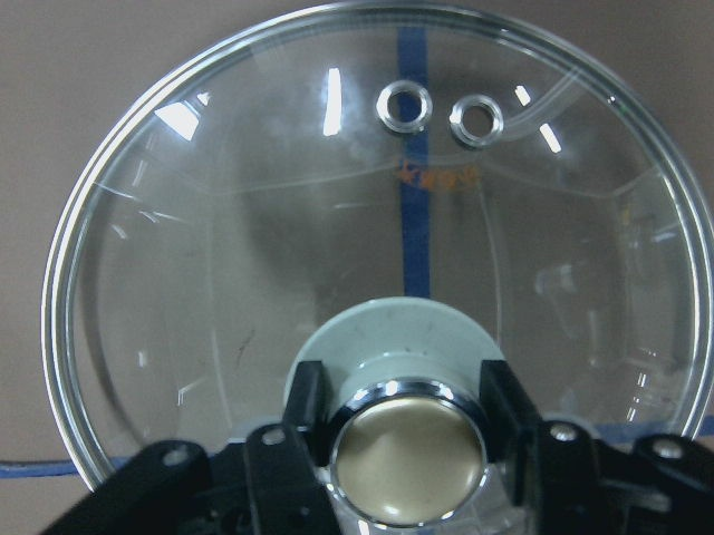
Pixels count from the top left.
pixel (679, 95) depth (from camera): 18.4 cm.
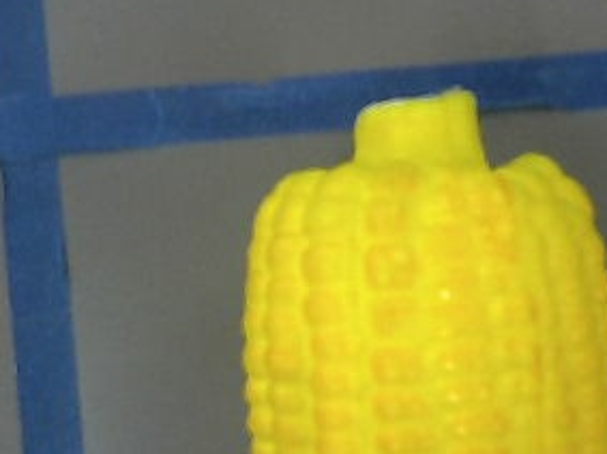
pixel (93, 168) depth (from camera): 17.3 cm.
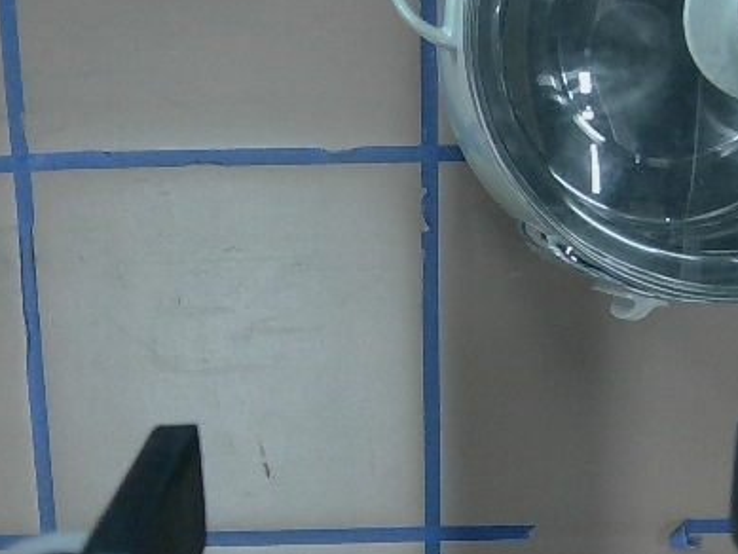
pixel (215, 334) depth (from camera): 53.6 cm.
